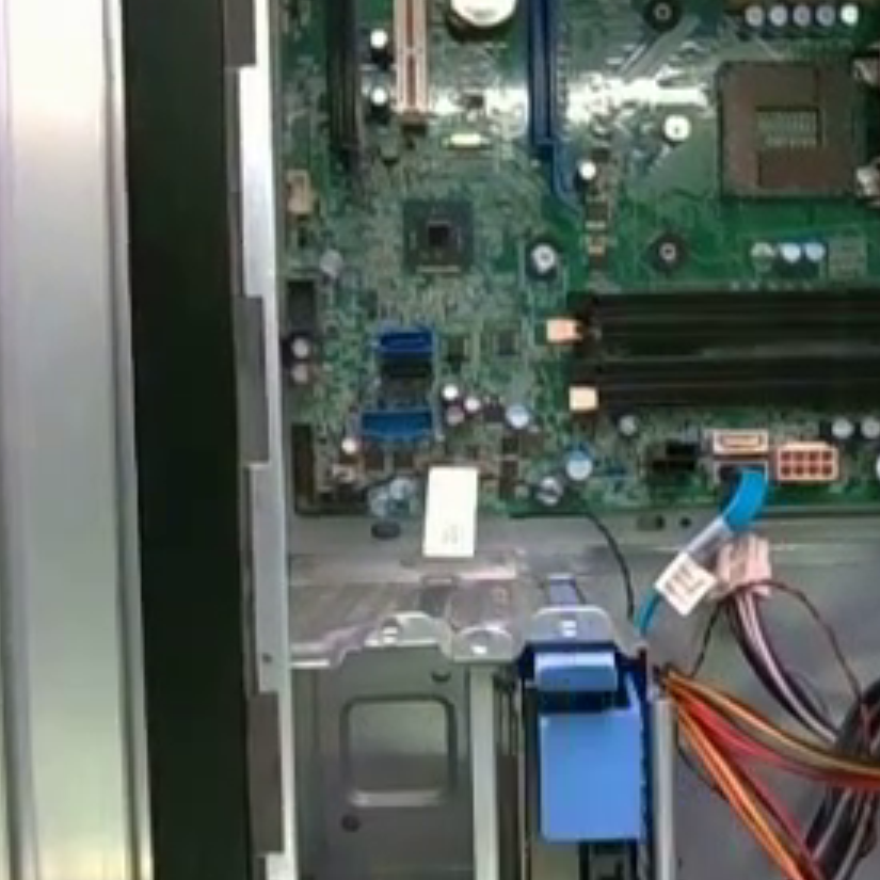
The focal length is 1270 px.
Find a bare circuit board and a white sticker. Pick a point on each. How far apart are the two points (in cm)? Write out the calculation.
Bare circuit board: pixel (593, 264), depth ≈ 39.3 cm
White sticker: pixel (449, 481), depth ≈ 34.0 cm
Difference in the image plane ≈ 7.9 cm
Depth difference = 39.3 - 34.0 = 5.3 cm
Distance = √(difference in the image plane² + depth difference²) = √(7.9² + 5.3²) = 9.5 cm
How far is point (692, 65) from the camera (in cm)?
39.3
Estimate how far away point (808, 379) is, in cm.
39.2
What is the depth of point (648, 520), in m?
0.399
